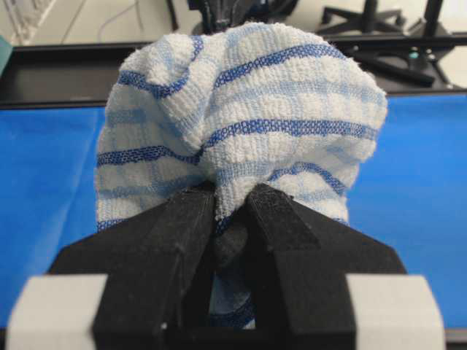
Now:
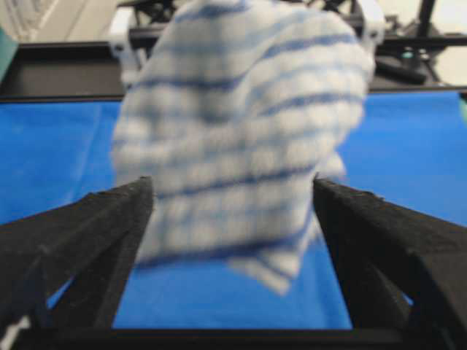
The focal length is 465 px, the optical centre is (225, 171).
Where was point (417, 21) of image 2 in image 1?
[423, 20]
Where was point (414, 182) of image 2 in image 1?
[423, 191]
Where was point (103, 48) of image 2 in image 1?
[104, 49]
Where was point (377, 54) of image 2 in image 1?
[381, 55]
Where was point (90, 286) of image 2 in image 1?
on the gripper
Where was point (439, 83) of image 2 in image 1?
[448, 85]
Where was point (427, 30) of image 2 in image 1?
[434, 29]
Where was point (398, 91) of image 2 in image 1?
[404, 94]
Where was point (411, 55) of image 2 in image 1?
[417, 55]
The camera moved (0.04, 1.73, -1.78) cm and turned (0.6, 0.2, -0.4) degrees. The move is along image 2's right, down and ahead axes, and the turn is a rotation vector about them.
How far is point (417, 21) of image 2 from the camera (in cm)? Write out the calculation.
In image 1: (423, 20)
Lens distortion: small
Corrected for the turn = (423, 20) rotated by (-0.6, -0.2, 0.4) degrees = (421, 27)
Disparity in y = 27 − 21 = 6 px, too small to triangulate
Depth ≈ 80.9 cm
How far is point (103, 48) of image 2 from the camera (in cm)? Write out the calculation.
In image 1: (104, 49)
Lens distortion: small
Corrected for the turn = (104, 49) rotated by (-0.6, -0.2, 0.4) degrees = (103, 53)
Disparity in y = 53 − 48 = 5 px, too small to triangulate
Depth ≈ 82.9 cm
